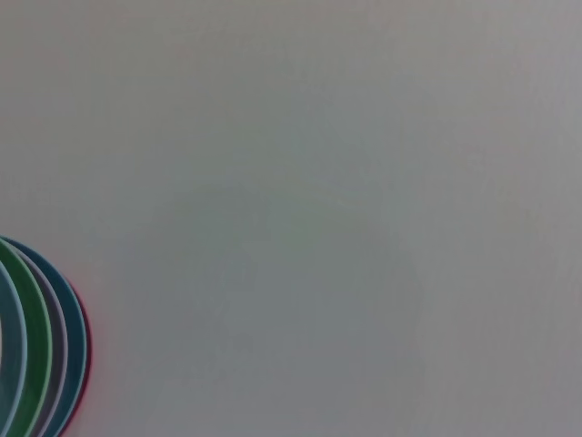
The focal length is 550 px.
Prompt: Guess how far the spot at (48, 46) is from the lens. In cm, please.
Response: 48.8 cm

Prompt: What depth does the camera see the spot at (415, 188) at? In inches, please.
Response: 19.6 in

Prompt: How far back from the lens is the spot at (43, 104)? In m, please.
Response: 0.479 m

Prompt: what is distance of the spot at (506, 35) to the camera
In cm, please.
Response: 53.8 cm

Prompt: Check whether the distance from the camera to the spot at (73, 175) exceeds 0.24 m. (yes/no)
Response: Yes

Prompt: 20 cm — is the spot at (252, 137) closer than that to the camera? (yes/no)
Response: No

